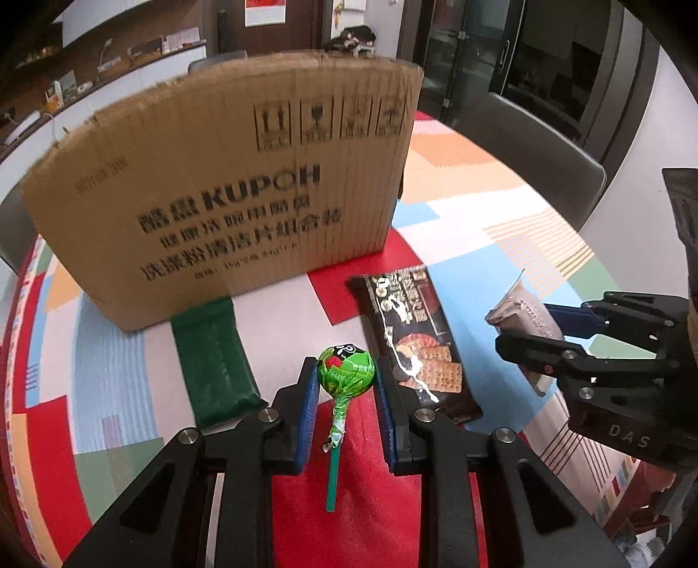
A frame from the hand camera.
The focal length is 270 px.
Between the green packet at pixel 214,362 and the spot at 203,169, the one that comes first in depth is the spot at 203,169.
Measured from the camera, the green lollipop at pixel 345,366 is 104 millimeters away.
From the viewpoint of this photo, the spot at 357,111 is 109 millimeters away.
